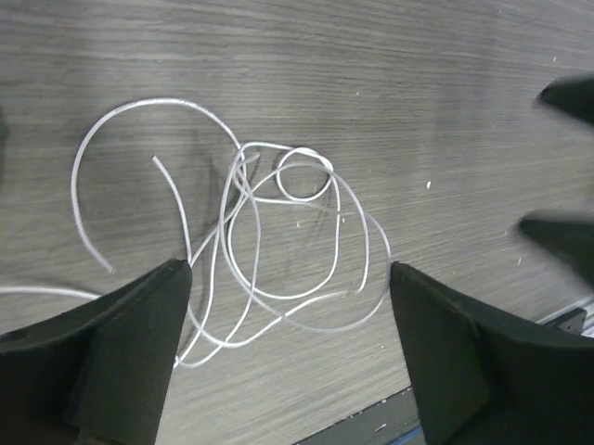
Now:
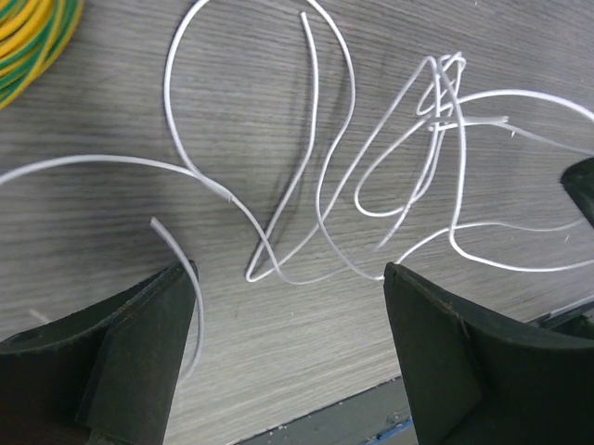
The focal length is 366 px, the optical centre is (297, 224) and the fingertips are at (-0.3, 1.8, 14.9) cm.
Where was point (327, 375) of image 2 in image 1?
[278, 422]
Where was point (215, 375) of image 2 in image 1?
[162, 437]
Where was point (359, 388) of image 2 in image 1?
[315, 429]
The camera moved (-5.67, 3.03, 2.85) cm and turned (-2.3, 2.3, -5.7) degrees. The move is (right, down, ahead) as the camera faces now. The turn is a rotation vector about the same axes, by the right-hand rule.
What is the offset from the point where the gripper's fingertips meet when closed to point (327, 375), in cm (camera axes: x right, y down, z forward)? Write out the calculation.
In image 1: (278, 422)
Lens distortion: small
Corrected for the turn = (278, 422) rotated by (2.3, -2.3, 5.7) degrees = (245, 401)
Parallax in x = 245 - 327 = -82 px
Pixels from centre = 245 - 297 = -52 px
Depth = (focal length × move right - pixels from centre × move ahead) / parallax = (366 × (-5.67) - (-52) × 2.85) / (-82) = (-2075.22 - (-148.2)) / (-82) = -1927.02 / (-82) = 23.5 cm
Right of the camera = (x - centre x) × depth / focal length = (327 - 297) × 23.5 / 366 = 1.9 cm
Down from the camera = (y - centre y) × depth / focal length = (375 - 224) × 23.5 / 366 = 9.7 cm
Offset = (right, down, depth) - fingertips = (1.9, 9.7, 23.5) - (-0.3, 1.8, 14.9) = (2.2, 7.9, 8.6) cm
Would the fingertips close on that exact spot? no
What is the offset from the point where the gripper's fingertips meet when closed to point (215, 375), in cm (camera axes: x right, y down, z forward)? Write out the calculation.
In image 1: (162, 437)
Lens distortion: small
Corrected for the turn = (162, 437) rotated by (2.3, -2.3, 5.7) degrees = (128, 406)
Parallax in x = 128 - 215 = -87 px
Pixels from centre = 128 - 297 = -169 px
Depth = (focal length × move right - pixels from centre × move ahead) / parallax = (366 × (-5.67) - (-169) × 2.85) / (-87) = (-2075.22 - (-481.65)) / (-87) = -1593.57 / (-87) = 18.3 cm
Right of the camera = (x - centre x) × depth / focal length = (215 - 297) × 18.3 / 366 = -4.1 cm
Down from the camera = (y - centre y) × depth / focal length = (375 - 224) × 18.3 / 366 = 7.6 cm
Offset = (right, down, depth) - fingertips = (-4.1, 7.6, 18.3) - (-0.3, 1.8, 14.9) = (-3.8, 5.8, 3.4) cm
Would the fingertips close on that exact spot? no
